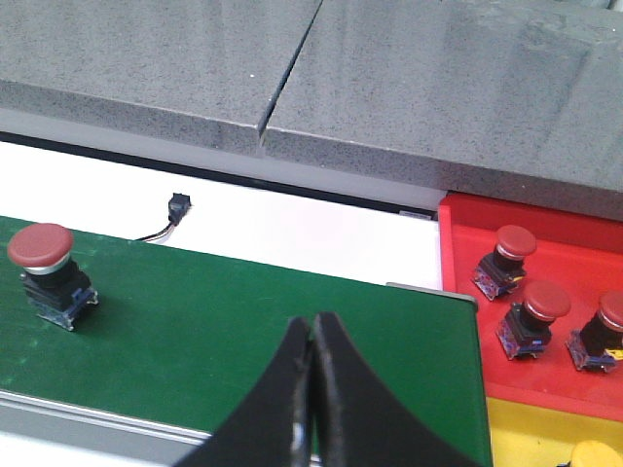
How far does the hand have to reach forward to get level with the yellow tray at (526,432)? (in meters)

0.214 metres

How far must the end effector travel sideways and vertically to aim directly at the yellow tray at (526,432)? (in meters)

0.174 metres right and 0.229 metres down

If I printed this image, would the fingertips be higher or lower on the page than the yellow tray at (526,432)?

higher

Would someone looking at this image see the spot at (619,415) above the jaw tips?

no

